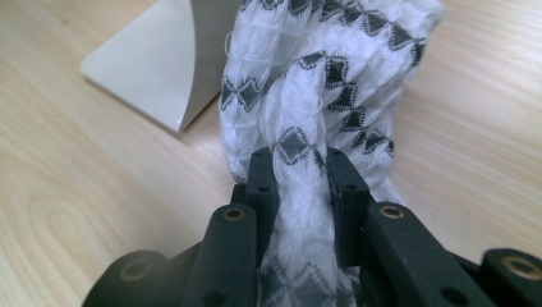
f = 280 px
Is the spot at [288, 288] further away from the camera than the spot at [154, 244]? No
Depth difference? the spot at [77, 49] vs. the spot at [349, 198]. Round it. 0.10 metres
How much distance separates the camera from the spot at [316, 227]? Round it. 0.07 metres
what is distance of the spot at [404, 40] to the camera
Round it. 0.09 metres
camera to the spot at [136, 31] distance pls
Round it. 0.18 metres
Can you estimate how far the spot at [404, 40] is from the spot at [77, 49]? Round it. 0.19 metres
